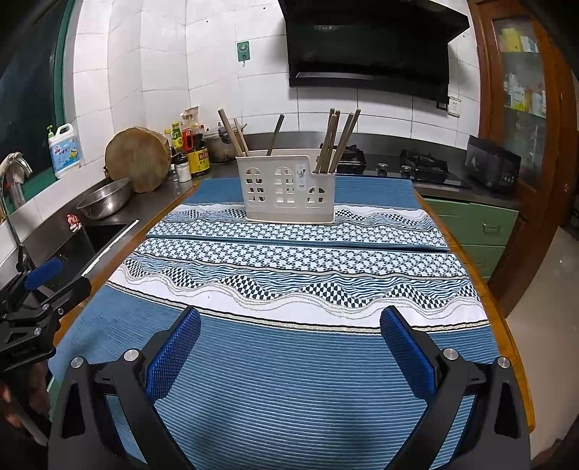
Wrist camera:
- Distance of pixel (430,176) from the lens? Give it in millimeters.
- 828 mm
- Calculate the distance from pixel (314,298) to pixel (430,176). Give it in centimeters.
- 89.5 cm
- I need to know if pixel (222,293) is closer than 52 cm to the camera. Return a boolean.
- true
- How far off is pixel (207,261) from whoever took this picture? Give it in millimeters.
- 380 mm
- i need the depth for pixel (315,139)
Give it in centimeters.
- 112.9 cm
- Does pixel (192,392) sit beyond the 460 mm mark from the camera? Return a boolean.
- false
